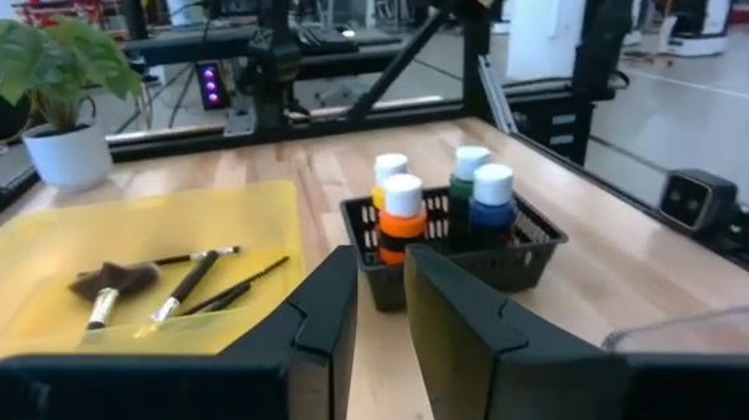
Does the paint bottle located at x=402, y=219 have a width larger than 2.1 centimeters? (Y/N) -> Y.
Which direction must the small black basket located at x=506, y=267 be moved, horizontally, to be centred in the photograph? -> Left.
So if the small black basket located at x=506, y=267 were to go to where the paint bottle located at x=402, y=219 is, what's that move in the camera's left/right, up/down and forward/back? [centimeters] -> 7.9 centimeters to the left, 3.7 centimeters up and 1.2 centimeters back.
